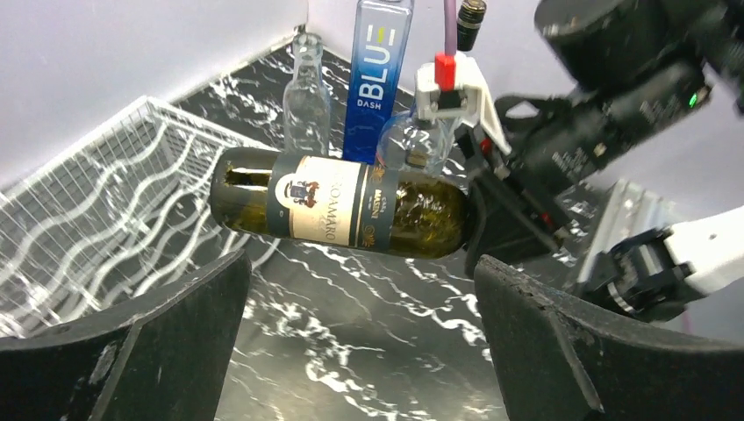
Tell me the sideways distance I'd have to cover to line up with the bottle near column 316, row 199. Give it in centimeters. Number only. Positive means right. -3.5
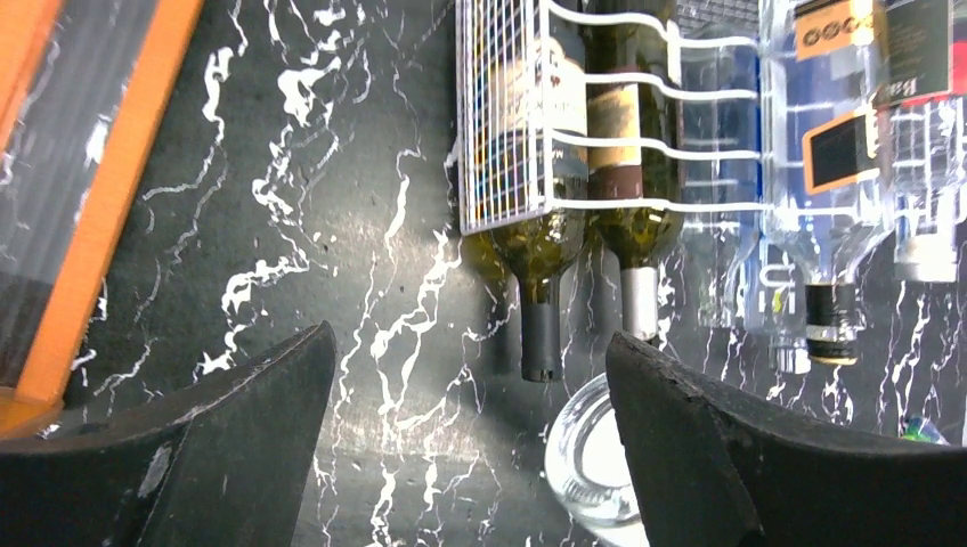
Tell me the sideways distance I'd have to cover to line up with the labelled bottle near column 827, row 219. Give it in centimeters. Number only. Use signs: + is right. 23.2
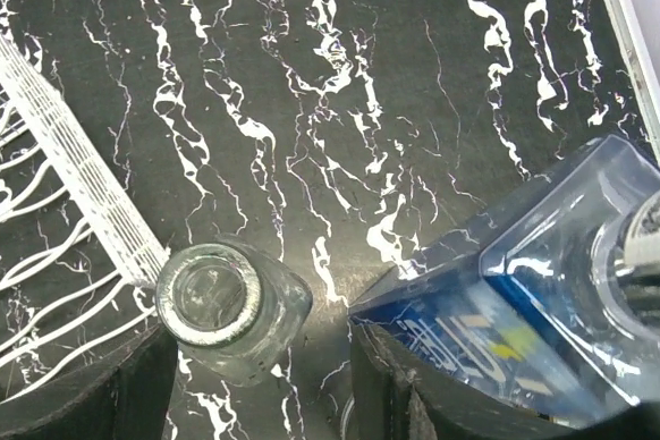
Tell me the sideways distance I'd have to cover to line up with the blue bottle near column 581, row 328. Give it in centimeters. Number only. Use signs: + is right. 7.4
